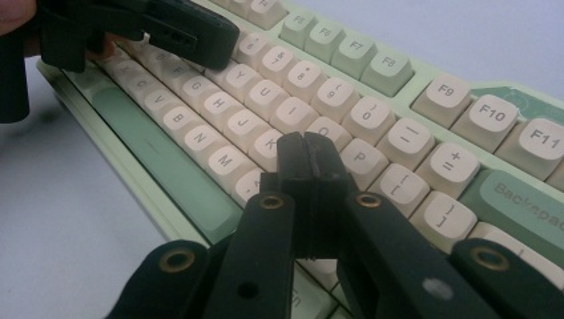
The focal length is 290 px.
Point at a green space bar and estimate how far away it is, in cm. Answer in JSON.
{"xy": [208, 206], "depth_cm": 11.8}
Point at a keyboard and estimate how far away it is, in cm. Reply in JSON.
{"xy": [448, 144], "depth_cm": 11.0}
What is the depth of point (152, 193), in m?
0.130
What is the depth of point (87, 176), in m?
0.167
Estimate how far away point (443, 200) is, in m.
0.103
